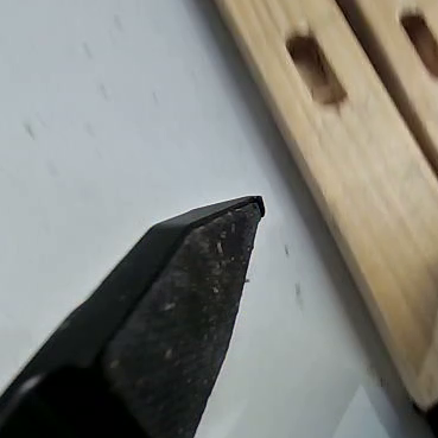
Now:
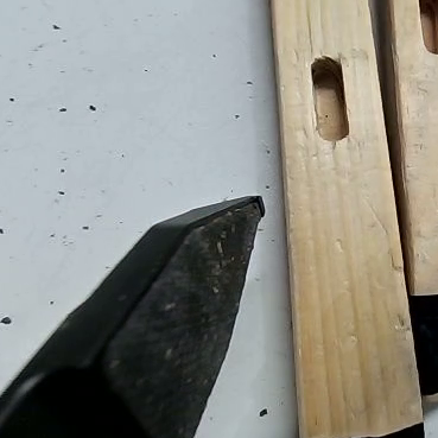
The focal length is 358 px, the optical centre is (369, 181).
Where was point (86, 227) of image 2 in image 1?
out of view
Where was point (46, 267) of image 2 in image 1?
out of view
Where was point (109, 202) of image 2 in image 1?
out of view
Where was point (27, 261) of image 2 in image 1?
out of view
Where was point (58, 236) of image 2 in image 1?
out of view
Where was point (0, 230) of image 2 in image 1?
out of view
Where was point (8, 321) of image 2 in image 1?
out of view
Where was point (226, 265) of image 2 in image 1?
on the gripper
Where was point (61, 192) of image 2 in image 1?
out of view
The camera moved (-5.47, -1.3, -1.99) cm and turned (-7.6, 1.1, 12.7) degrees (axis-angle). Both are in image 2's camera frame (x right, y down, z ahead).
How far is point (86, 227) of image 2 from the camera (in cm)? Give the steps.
Same point in image 1: out of view, so can't triangulate
Estimated depth: about 11.6 cm
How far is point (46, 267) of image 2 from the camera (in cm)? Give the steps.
Same point in image 1: out of view, so can't triangulate
Estimated depth: about 11.1 cm
